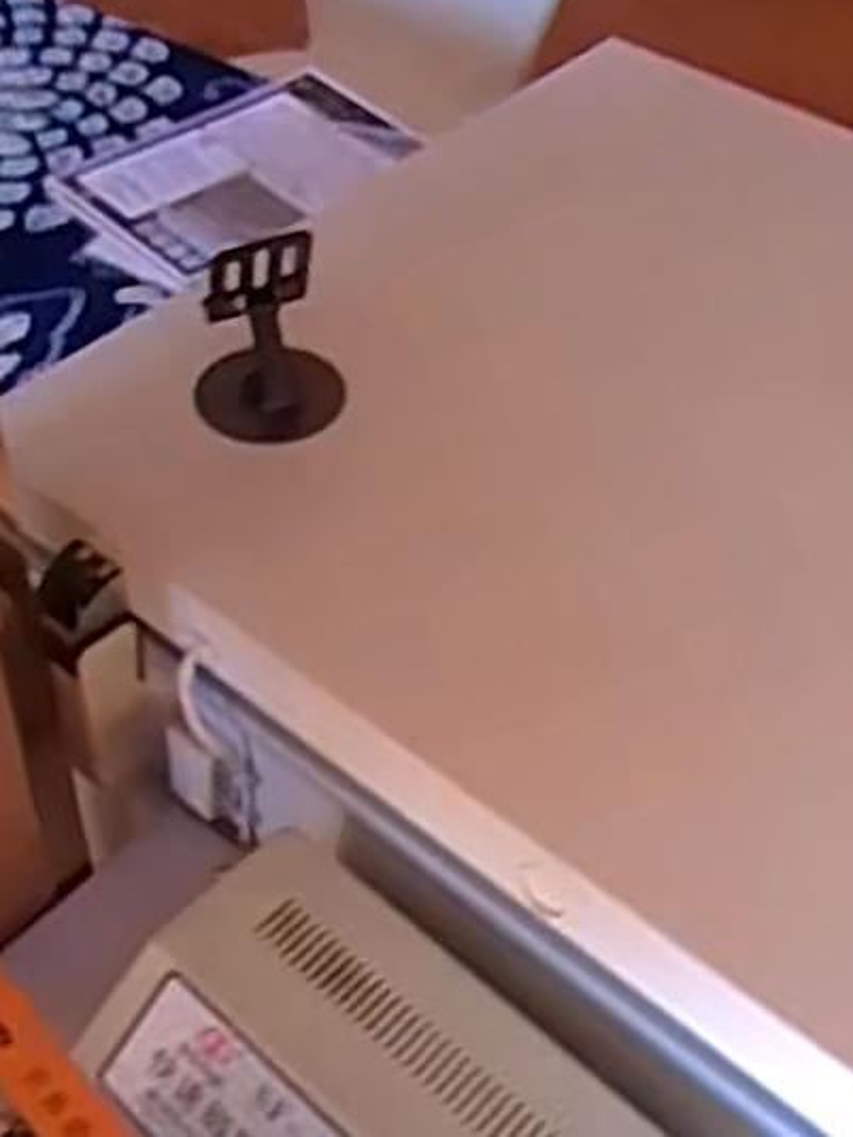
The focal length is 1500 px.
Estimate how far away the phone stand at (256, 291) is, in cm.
84.8
